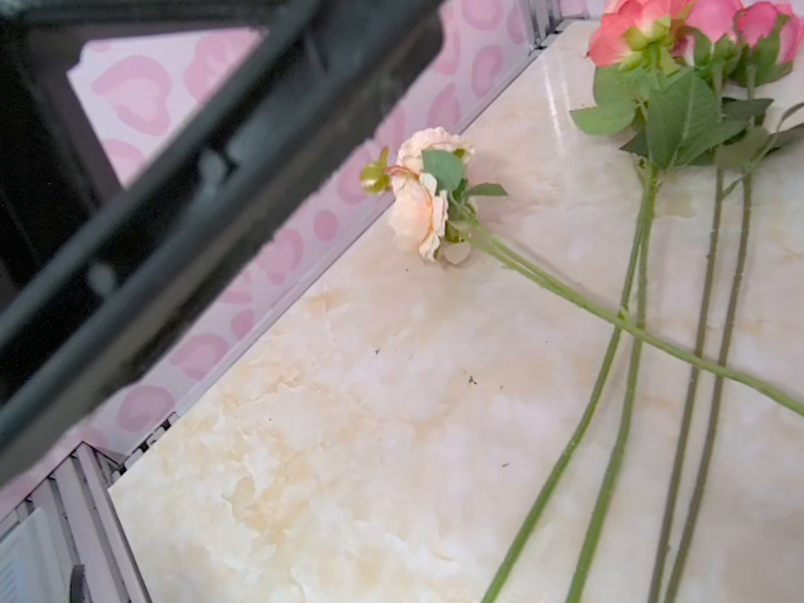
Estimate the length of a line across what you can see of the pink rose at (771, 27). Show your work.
True size ≈ 5.6 cm
Edge pixels: (740, 12), (802, 43)
Size in the image = √((802 - 740)² + (43 - 12)²) = 69 px
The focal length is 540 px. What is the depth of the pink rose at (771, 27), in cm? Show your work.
Depth = focal length × true size / size in the image = 540 × 5.6 / 69 = 43.8 cm
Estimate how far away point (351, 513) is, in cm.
38.6
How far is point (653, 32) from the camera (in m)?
0.422
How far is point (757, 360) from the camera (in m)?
0.324
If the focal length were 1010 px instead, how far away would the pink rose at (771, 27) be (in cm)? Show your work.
Depth = focal length × true size / size in the image = 1010 × 5.6 / 69 = 82.0 cm
